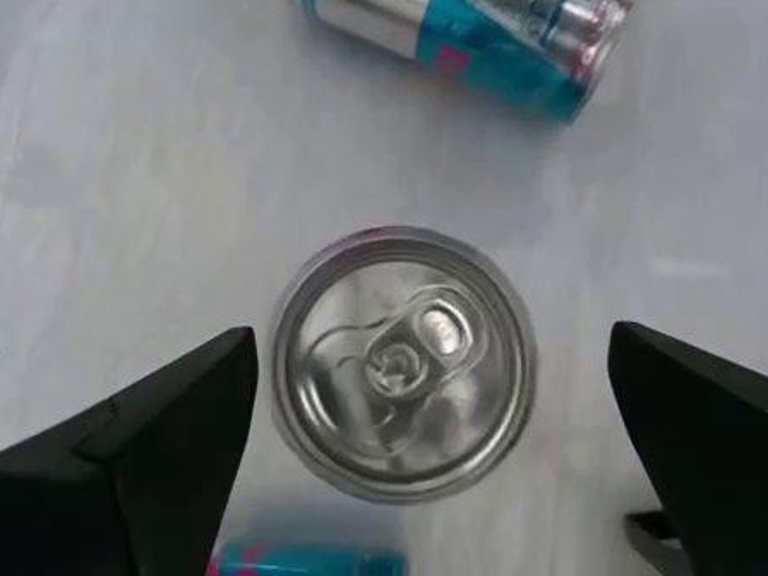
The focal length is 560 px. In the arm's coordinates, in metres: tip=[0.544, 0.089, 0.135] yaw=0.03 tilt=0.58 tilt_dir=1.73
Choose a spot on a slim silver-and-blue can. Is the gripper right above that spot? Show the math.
Slim silver-and-blue can: pixel (508, 28)
Spot straight below the gripper: (428, 374)
Gap right in the picture: about 0.031 m
Gap up in the picture: about 0.123 m
Picture right, in the arm's axes = (cos(yaw), sin(yaw)) = (cos(0.03), sin(0.03)) = (1.000, 0.030)
Picture up, in the arm's axes = (-sin(yaw), cos(yaw)) = (-0.030, 1.000)
Move = gap right * picture right + gap up * picture up = 0.031 * (1.000, 0.030) + 0.123 * (-0.030, 1.000) = (0.027, 0.124) m
Target = tip + move = (0.544, 0.089) + (0.027, 0.124) = (0.571, 0.213) m
Length of the move = sqrt(0.027^2 + 0.124^2) = 0.127 m
Lined up (within 0.02 m)? 0.127 >= 0.02, so no
